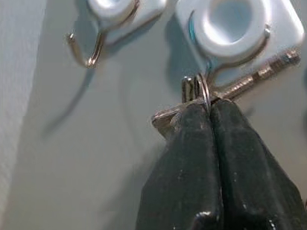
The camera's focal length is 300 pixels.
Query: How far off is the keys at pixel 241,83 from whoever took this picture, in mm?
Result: 109 millimeters, roughly.
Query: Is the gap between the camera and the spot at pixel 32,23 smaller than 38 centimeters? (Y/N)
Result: Y.
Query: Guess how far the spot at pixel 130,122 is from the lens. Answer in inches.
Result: The spot at pixel 130,122 sits about 5.8 inches away.
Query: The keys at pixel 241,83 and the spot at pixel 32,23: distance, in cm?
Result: approx 13.3 centimeters
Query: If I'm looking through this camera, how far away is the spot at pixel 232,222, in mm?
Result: About 60 millimeters.
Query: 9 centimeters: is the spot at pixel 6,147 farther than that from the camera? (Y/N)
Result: Y.
